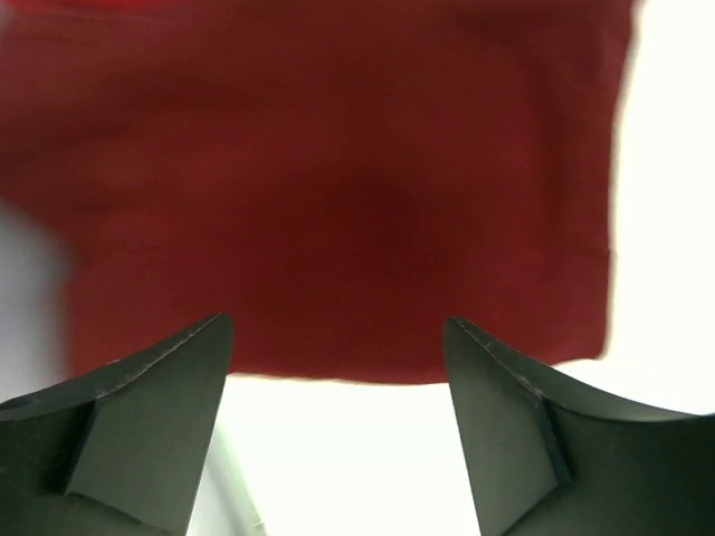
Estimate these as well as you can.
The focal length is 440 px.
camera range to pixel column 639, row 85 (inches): 8.4
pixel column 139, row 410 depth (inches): 3.4
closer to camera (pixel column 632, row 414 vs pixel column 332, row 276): pixel column 632, row 414
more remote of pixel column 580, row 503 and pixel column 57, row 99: pixel column 57, row 99
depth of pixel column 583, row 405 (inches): 2.8
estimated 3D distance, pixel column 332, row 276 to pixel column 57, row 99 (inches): 6.1
